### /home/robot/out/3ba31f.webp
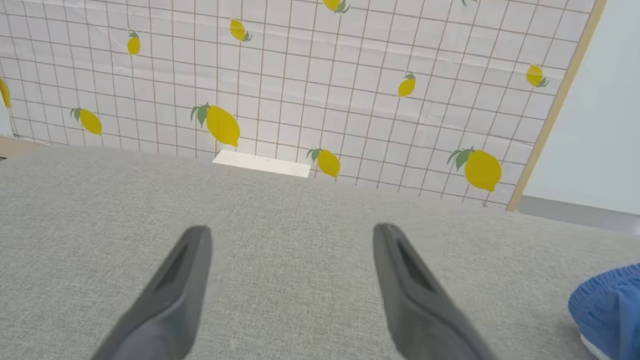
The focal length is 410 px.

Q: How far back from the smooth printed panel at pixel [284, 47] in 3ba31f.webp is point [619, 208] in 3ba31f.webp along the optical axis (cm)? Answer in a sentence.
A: Point [619, 208] in 3ba31f.webp is 27.5 centimeters farther back.
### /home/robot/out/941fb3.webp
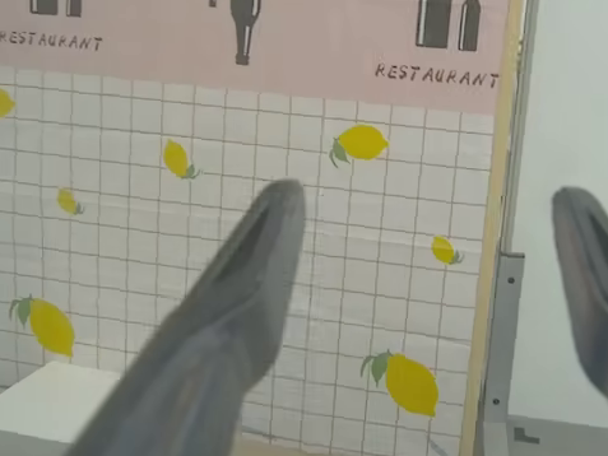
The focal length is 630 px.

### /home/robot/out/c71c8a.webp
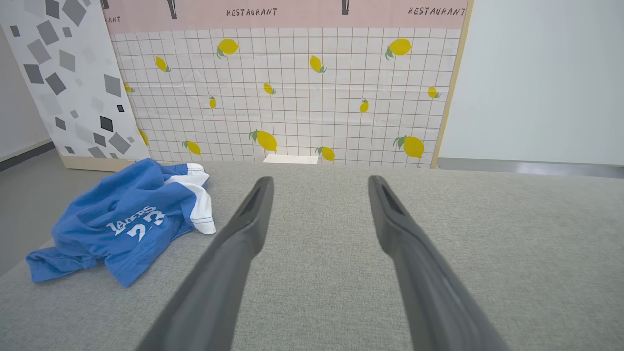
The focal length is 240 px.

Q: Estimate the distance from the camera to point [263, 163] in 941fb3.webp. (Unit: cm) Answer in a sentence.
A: The camera is 94.0 centimeters from point [263, 163] in 941fb3.webp.
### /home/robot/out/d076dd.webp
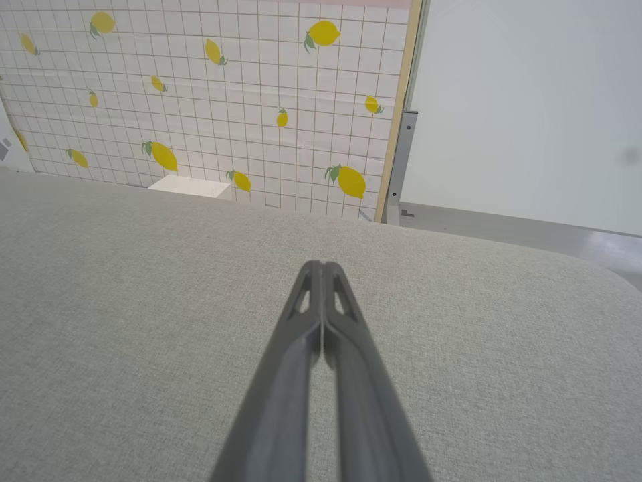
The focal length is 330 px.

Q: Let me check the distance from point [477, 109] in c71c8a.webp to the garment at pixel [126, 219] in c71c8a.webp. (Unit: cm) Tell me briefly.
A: 117.8 centimeters or so.
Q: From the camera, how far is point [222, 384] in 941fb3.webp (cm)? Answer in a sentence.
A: It's roughly 8.7 centimeters from the lens.
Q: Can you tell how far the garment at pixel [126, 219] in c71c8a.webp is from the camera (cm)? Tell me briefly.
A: Approximately 25.3 centimeters.
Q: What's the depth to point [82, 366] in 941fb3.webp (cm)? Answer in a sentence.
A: That's 111.0 centimeters.
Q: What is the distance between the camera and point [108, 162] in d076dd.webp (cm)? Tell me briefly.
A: Maybe 106.3 centimeters.
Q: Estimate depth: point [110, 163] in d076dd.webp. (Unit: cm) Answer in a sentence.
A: I'd estimate 106.2 centimeters.
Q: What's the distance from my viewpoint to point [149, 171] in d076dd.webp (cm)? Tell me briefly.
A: Close to 105.2 centimeters.
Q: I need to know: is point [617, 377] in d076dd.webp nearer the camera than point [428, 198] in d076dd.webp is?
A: yes
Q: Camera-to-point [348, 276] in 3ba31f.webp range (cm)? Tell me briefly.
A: Close to 28.5 centimeters.
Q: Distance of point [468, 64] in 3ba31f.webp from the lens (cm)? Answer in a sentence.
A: I'd say 83.0 centimeters.
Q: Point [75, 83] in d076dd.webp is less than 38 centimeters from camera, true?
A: no
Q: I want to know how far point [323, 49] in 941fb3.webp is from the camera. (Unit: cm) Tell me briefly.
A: 87.4 centimeters, roughly.
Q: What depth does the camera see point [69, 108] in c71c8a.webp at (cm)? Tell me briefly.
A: Somewhere near 101.1 centimeters.
